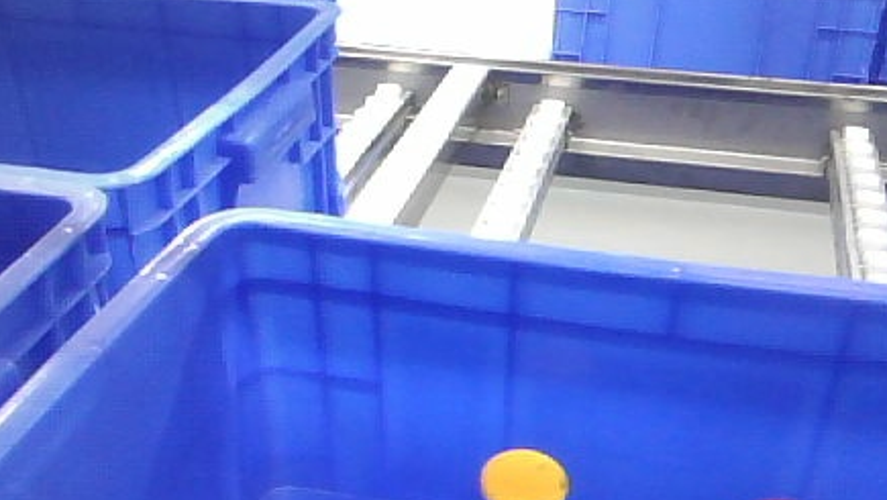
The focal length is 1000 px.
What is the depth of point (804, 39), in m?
1.110
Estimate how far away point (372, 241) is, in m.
0.418
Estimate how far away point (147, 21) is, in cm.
71.5
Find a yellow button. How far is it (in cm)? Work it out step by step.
Location: (525, 484)
Edge pixels: (482, 484), (567, 484)
Span in pixels = 567 − 482 = 85 px
True span ≈ 3.6 cm
Distance from the camera = focal length × true span / span in pixels = 1000 × 3.6 / 85 = 42.4 cm
